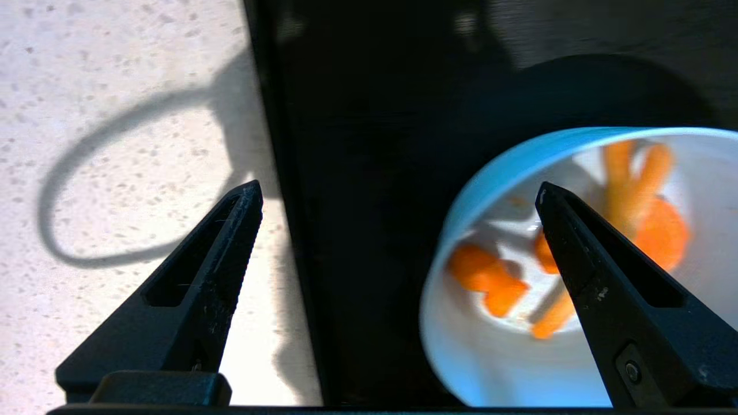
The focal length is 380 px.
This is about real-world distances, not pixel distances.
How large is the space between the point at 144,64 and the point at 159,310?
4.55 inches

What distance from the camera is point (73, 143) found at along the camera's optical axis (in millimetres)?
164

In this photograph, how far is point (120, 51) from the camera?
0.478 ft

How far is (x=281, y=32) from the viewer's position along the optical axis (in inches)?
5.43

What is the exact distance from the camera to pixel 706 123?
5.80 inches

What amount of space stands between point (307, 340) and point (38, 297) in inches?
5.85

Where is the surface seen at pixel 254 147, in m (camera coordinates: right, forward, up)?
(-0.049, 0.162, 0.028)

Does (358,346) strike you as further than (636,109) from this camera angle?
Yes

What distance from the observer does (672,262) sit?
0.15 m

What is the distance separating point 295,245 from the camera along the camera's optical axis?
0.18 metres

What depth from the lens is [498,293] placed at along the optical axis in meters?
0.17

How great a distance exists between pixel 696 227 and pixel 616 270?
3.68 inches

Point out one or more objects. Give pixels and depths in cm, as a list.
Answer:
- scraps (489,282): 16.5 cm

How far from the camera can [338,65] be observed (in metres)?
0.14

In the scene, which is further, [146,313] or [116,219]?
[116,219]

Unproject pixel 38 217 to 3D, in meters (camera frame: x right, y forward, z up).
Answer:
(-0.160, 0.182, -0.002)

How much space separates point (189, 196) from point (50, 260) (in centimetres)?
9.0

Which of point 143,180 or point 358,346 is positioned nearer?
point 143,180
